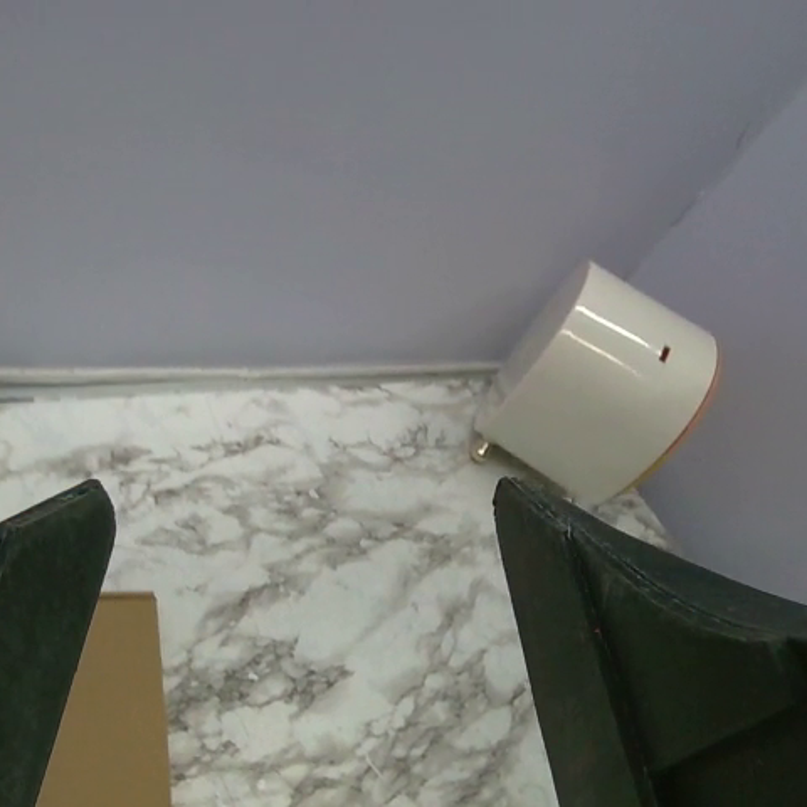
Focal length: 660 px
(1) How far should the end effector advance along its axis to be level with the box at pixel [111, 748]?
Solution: About 2.2 cm along the axis.
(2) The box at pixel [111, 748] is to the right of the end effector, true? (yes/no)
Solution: No.
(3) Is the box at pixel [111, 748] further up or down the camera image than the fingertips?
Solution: In the camera image, the box at pixel [111, 748] appears further down.
